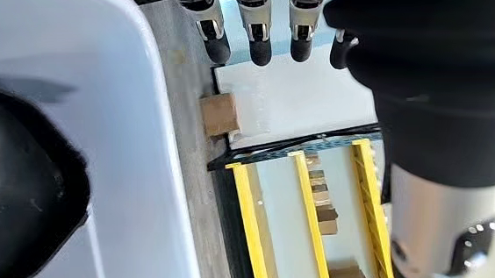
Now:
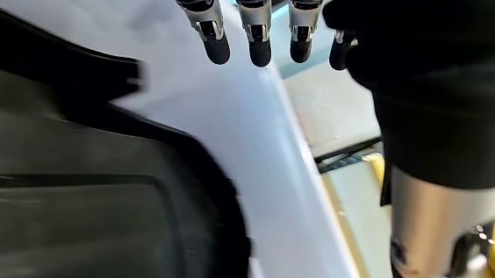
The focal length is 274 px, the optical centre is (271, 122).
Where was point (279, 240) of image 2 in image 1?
[118, 215]
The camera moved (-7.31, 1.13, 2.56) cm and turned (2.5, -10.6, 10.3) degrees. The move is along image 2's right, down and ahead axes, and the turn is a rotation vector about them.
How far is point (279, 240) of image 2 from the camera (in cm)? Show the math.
Same point in image 1: (118, 215)
Lens distortion: small
Without the rotation = (118, 215) rotated by (-2.5, 10.6, -10.3) degrees = (195, 241)
Parallax in x = 195 − 279 = -84 px
Pixels from centre = 195 − 271 = -76 px
Depth = (focal length × move right − pixels from centre × move ahead) ÷ parallax = (274 × (-7.31) − (-76) × 2.56) ÷ (-84) = (-2002.94 − (-194.56)) ÷ (-84) = -1808.38 ÷ (-84) = 21.5 cm
